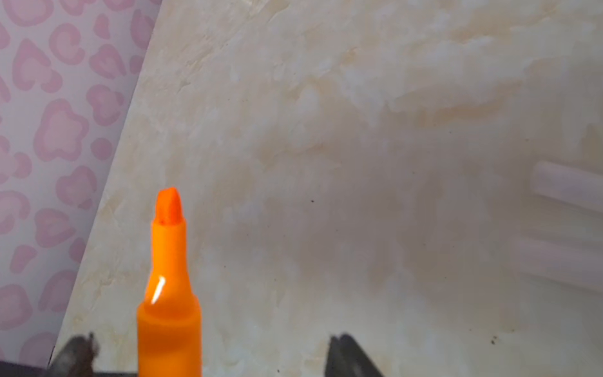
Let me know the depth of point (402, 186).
By my estimate, point (402, 186) is 294 mm from the camera.
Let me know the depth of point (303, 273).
By my estimate, point (303, 273) is 323 mm from the camera.
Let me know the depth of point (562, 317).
By my estimate, point (562, 317) is 233 mm from the camera.
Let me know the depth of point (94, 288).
By my estimate, point (94, 288) is 495 mm from the camera.
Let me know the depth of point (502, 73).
By my estimate, point (502, 73) is 274 mm from the camera.
